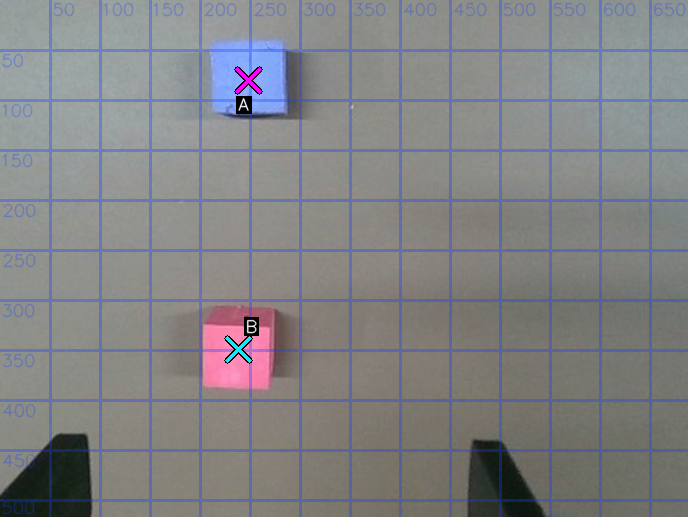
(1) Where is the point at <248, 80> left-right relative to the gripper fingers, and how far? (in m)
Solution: 0.051 meters to the left
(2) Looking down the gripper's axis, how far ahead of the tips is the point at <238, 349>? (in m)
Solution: approximately 0.406 meters
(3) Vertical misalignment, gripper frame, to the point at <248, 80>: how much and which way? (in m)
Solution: 0.156 meters up
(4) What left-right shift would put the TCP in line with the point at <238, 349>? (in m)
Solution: 0.064 meters to the left
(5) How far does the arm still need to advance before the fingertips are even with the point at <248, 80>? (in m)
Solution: approximately 0.390 meters
